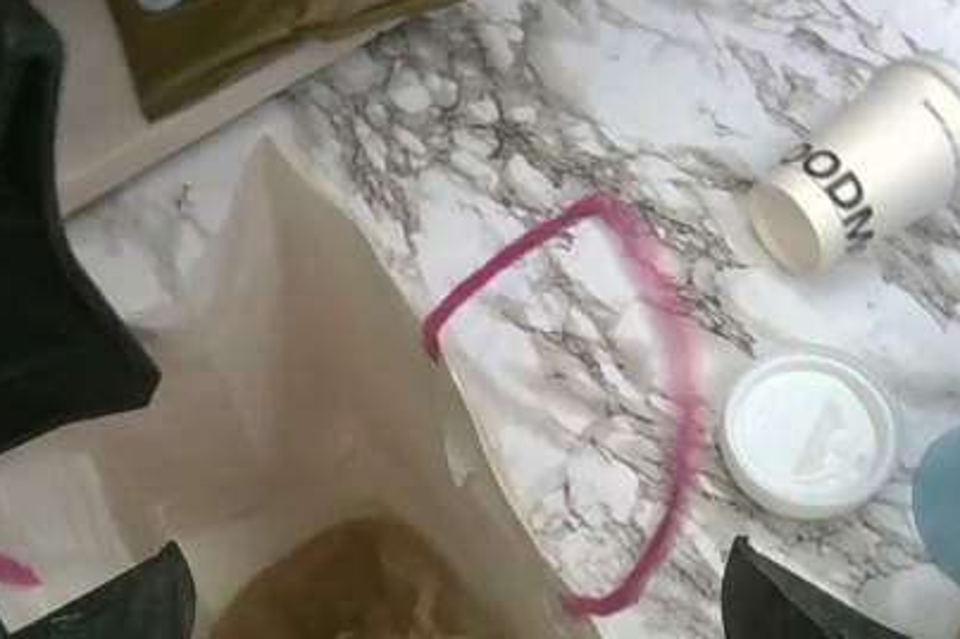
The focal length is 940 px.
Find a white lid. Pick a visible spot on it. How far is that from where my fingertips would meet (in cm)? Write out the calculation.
Where the fingertips would meet: pixel (454, 577), depth ≈ 14.9 cm
White lid: pixel (811, 423), depth ≈ 50.0 cm
Forward = object depth − fingertip depth = 50.0 − 14.9 = 35.1 cm
Right of the fingertips ≈ 17.7 cm
Down from the fingertips ≈ -3.6 cm
Distance = √(forward² + right² + down²) = √(35.1² + 17.7² + (-3.6)²) = 39.5 cm
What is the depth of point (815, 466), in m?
0.49
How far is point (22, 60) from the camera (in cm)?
14.4
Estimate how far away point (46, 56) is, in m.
0.15
